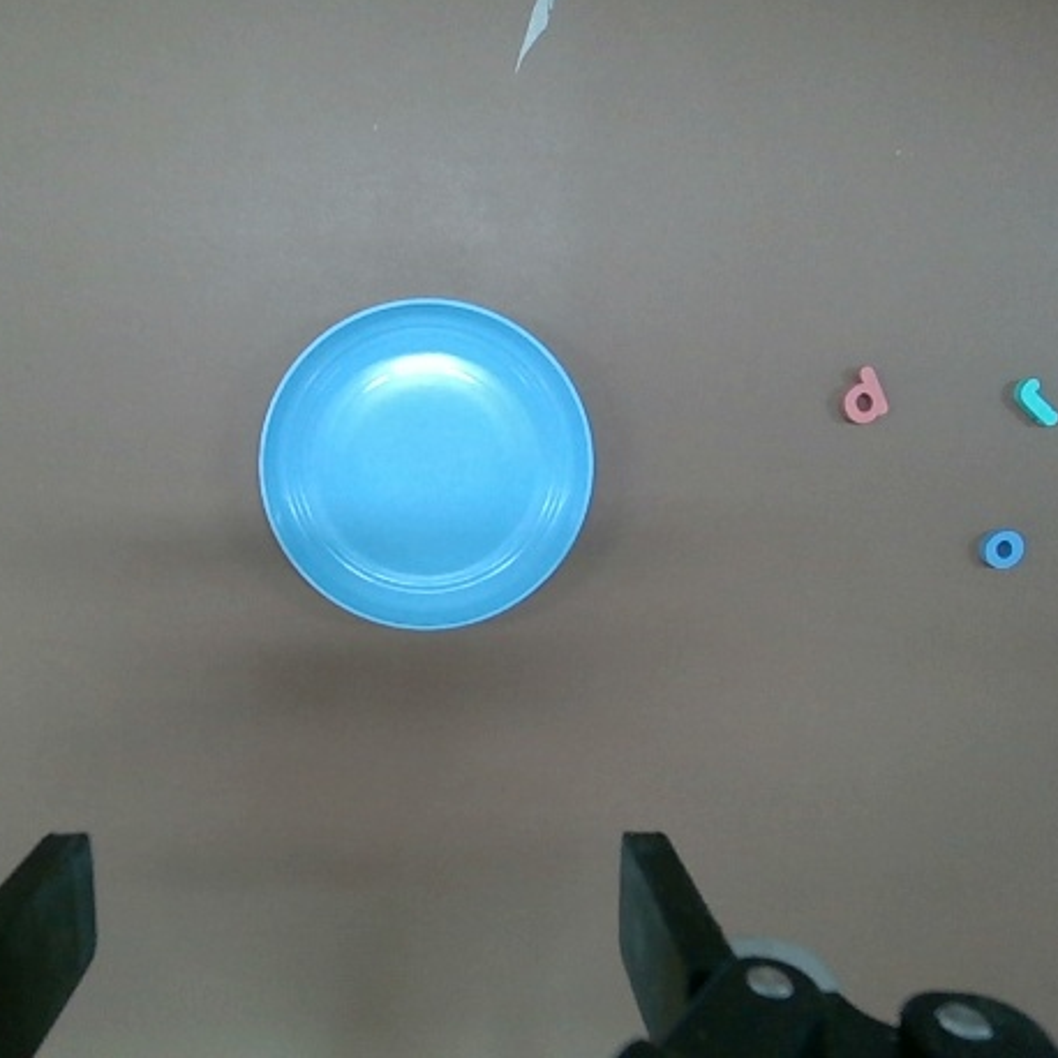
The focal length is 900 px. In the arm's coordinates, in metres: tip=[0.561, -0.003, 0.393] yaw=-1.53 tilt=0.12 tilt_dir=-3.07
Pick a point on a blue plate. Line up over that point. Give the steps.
Blue plate: at (426, 446)
Going straight down, the gripper lands at: (396, 481)
Gap right in the picture ≈ 0.019 m
Gap up in the picture ≈ 0.020 m
Picture right, in the arm's axes = (cos(yaw), sin(yaw)) = (cos(-1.53), sin(-1.53)) = (0.041, -0.999)
Picture up, in the arm's axes = (-sin(yaw), cos(yaw)) = (0.999, 0.041)
Move = gap right · picture right + gap up · picture up = 0.019 · (0.041, -0.999) + 0.020 · (0.999, 0.041) = (0.021, -0.018) m
New position = tip + move = (0.561, -0.003) + (0.021, -0.018) = (0.582, -0.021) m
Length of the move = √(0.021² + (-0.018)²) = 0.028 m
Lined up before the move (within 0.02 m)? 0.028 ≥ 0.02, so no
